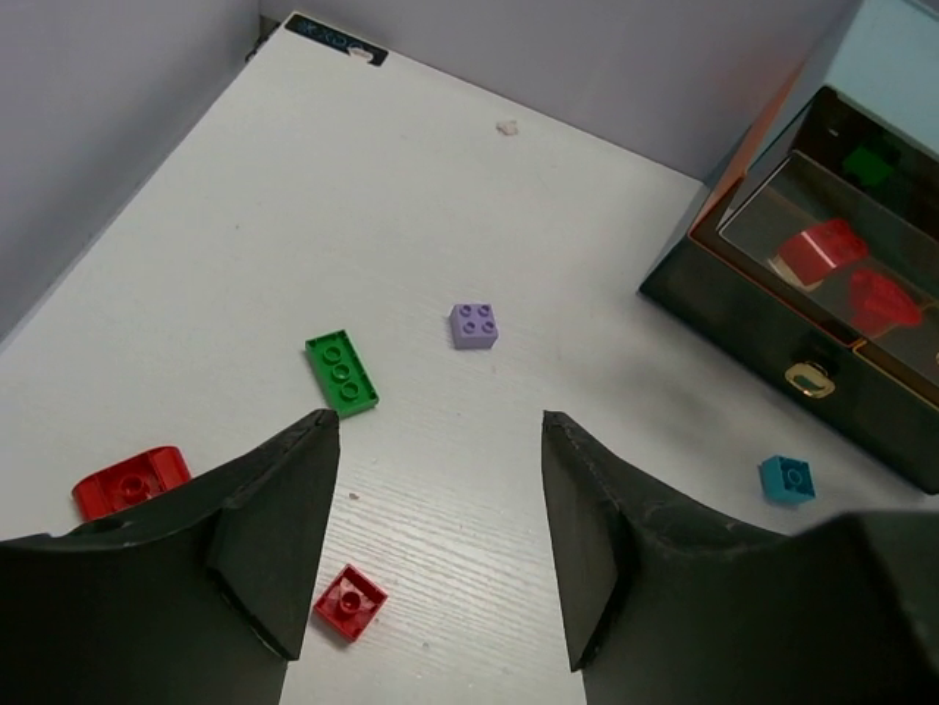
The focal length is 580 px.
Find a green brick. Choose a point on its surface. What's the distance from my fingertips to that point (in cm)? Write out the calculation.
Where the fingertips would meet: at (437, 423), depth ≈ 14.9 cm
Green brick: at (346, 388), depth ≈ 42.2 cm
Ahead = object depth - fingertip depth = 42.2 - 14.9 = 27.3 cm
Right of the fingertips ≈ -7.6 cm
Down from the fingertips ≈ 0.5 cm
Distance = √(ahead² + right² + down²) = √(27.3² + (-7.6)² + 0.5²) = 28.3 cm
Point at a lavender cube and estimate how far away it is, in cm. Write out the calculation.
Pixel: (474, 329)
Edge pixels: (451, 326), (495, 326)
Span in the image = 495 - 451 = 44 px
Real span ≈ 3.6 cm
Distance = focal length · real span / span in the image = 580 · 3.6 / 44 = 47.5 cm
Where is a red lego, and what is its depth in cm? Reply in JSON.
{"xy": [144, 476], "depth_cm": 34.7}
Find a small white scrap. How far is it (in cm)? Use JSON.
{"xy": [506, 128], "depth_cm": 63.1}
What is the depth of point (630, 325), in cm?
53.6
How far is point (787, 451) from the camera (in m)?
0.512
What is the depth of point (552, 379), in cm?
48.3
